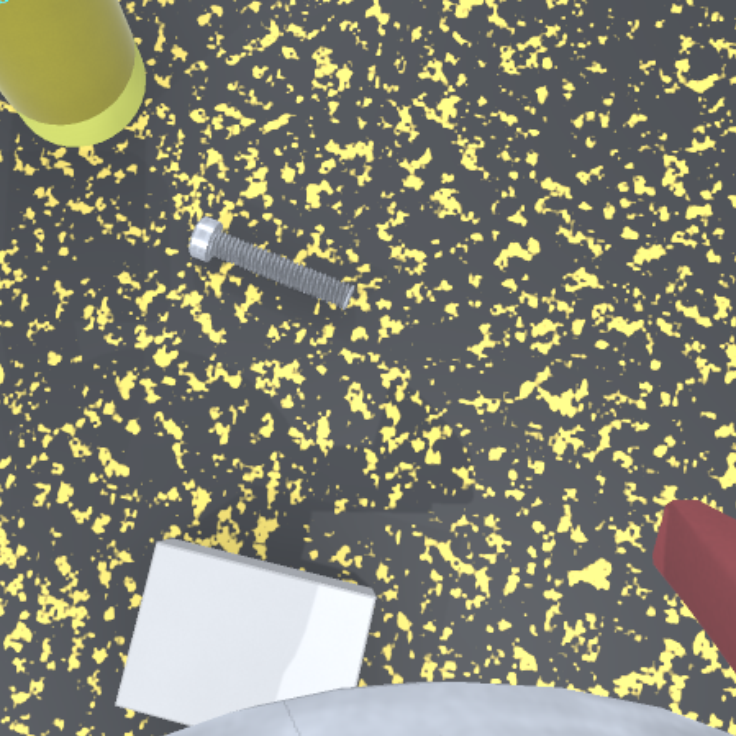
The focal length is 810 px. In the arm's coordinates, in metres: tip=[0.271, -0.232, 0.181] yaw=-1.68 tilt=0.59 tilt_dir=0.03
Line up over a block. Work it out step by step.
Block: at (238, 635)
Where the gripper would land: (326, 515)
Gap right in the picture ~ -0.023 m
Gap up in the picture ~ -0.030 m
Picture right, in the arm's axes = (cos(yaw), sin(yaw)) = (cos(-1.68), sin(-1.68)) = (-0.109, -0.994)
Picture up, in the arm's axes = (-sin(yaw), cos(yaw)) = (0.994, -0.109)
Move = gap right * picture right + gap up * picture up = -0.023 * (-0.109, -0.994) + (-0.030) * (0.994, -0.109) = (-0.027, 0.026) m
Target = tip + move = (0.271, -0.232) + (-0.027, 0.026) = (0.244, -0.206) m
Length of the move = sqrt((-0.027)**2 + 0.026**2) = 0.037 m
Already lined up (within 0.02 m)? 0.037 >= 0.02, so no
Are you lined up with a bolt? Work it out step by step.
Bolt: at (264, 263)
Where the gripper would land: (326, 515)
Gap right in the picture ~ -0.017 m
Gap up in the picture ~ 0.073 m
Picture right, in the arm's axes = (cos(yaw), sin(yaw)) = (cos(-1.68), sin(-1.68)) = (-0.109, -0.994)
Picture up, in the arm's axes = (-sin(yaw), cos(yaw)) = (0.994, -0.109)
Move = gap right * picture right + gap up * picture up = -0.017 * (-0.109, -0.994) + 0.073 * (0.994, -0.109) = (0.074, 0.009) m
Target = tip + move = (0.271, -0.232) + (0.074, 0.009) = (0.345, -0.223) m
Length of the move = sqrt(0.074**2 + 0.009**2) = 0.075 m
Lined up (within 0.02 m)? 0.075 >= 0.02, so no
